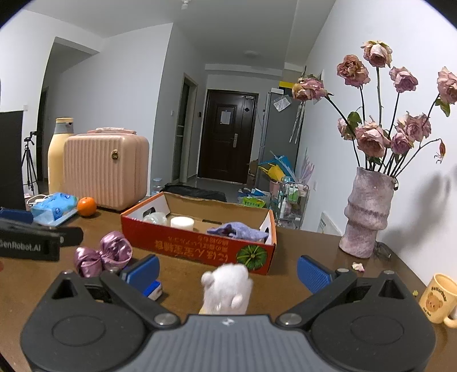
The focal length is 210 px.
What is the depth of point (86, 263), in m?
0.291
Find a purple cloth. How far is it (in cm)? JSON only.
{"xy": [238, 230], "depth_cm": 40.4}
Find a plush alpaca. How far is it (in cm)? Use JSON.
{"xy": [227, 287], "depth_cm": 20.0}
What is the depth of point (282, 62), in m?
3.397
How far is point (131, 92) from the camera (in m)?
2.508
